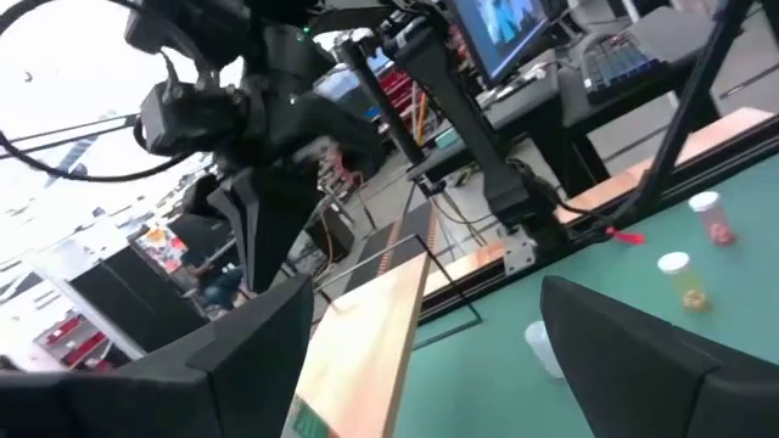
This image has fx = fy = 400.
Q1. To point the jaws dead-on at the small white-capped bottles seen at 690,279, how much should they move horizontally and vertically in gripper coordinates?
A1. 28.3 centimeters to the right / 12.9 centimeters down

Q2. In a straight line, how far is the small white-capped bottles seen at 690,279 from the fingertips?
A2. 39.7 centimeters

